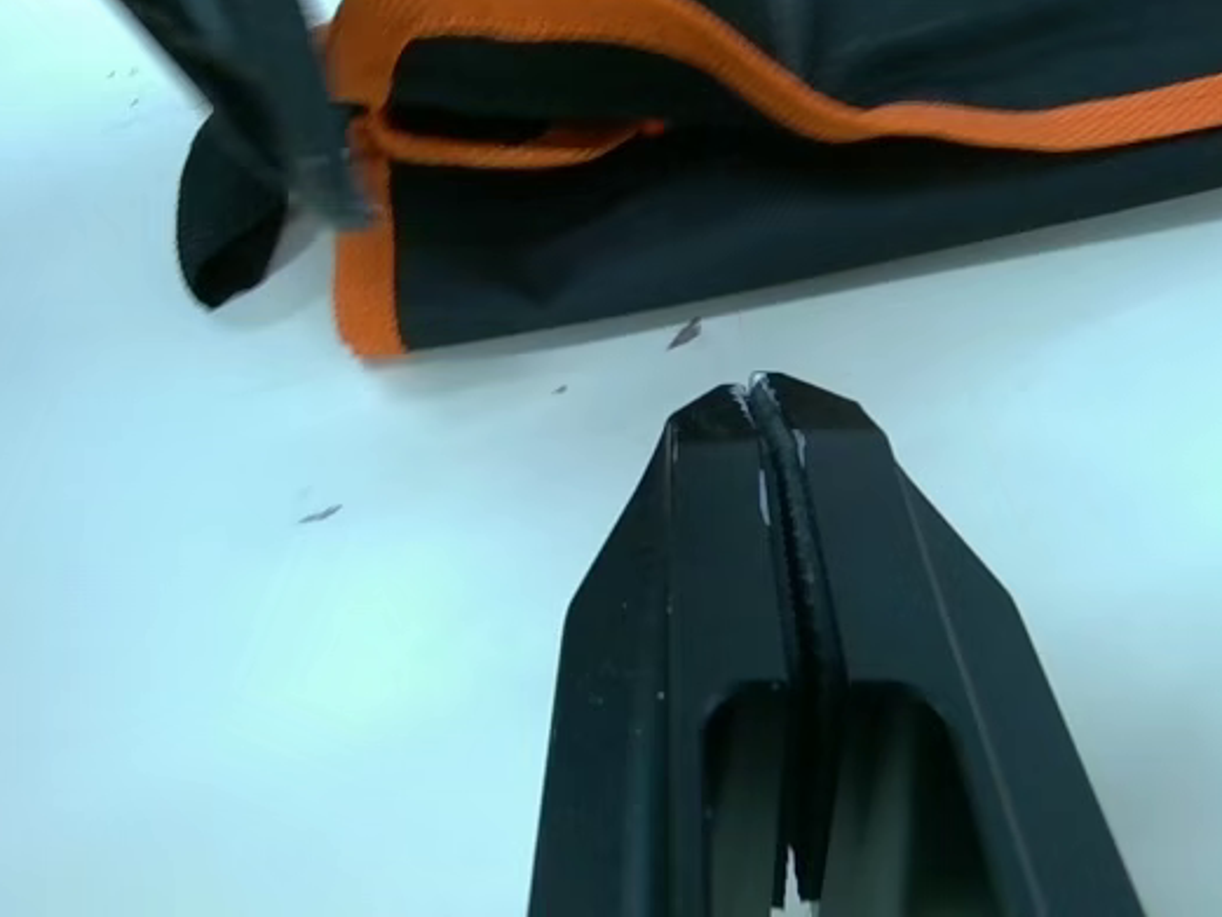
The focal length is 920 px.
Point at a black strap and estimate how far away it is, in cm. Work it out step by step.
Pixel: (231, 223)
Endpoints: (179, 208), (284, 221)
Size in pixels = √((284 − 179)² + (221 − 208)²) = 106 px
Physical size ≈ 1.8 cm
Distance from the camera = focal length × physical size / size in pixels = 920 × 1.8 / 106 = 15.6 cm
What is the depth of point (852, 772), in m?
0.06
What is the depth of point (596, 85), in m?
0.14
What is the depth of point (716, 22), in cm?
12.8
